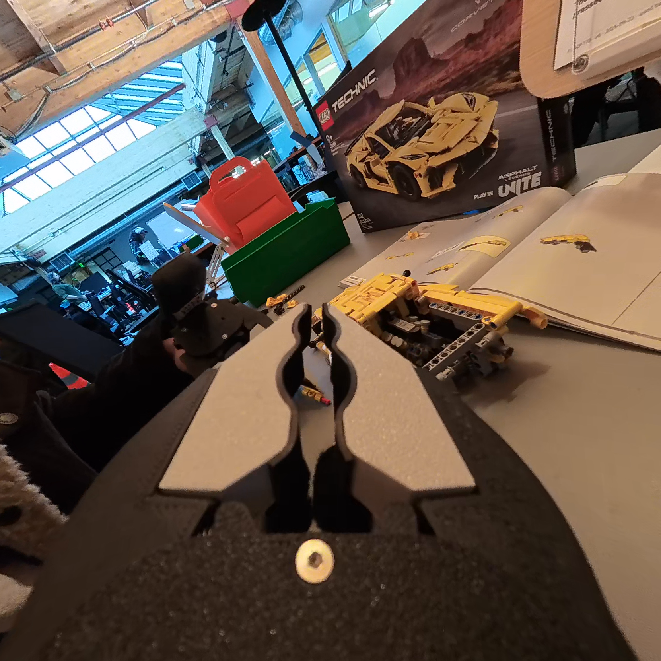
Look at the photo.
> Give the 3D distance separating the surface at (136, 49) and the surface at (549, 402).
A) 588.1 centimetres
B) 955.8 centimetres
A
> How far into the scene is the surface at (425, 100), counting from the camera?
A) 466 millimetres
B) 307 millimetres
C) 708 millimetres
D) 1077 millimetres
A
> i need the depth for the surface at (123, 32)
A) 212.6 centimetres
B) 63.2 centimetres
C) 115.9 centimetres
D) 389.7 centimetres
D
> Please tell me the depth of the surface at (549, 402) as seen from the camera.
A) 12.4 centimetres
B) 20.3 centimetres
B
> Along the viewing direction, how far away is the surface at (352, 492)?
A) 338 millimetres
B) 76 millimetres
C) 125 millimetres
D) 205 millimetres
B
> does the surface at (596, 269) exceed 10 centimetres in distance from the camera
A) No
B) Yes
B
